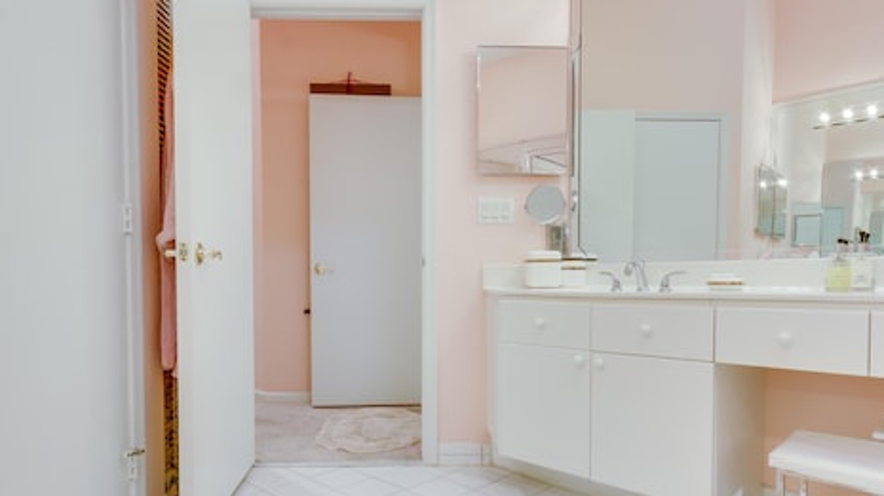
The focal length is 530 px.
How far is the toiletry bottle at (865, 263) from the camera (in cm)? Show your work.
Opposite edges: (864, 229), (864, 290)
Actual span ≈ 18.4 cm
Apparent span = 290 - 229 = 61 px
Distance from the camera = focal length * actual span / apparent span = 530 * 18.4 / 61 = 159.9 cm
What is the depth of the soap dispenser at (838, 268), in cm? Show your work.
Opposite edges: (838, 238), (838, 291)
Actual span ≈ 15.7 cm
Apparent span = 291 - 238 = 53 px
Distance from the camera = focal length * actual span / apparent span = 530 * 15.7 / 53 = 157.0 cm
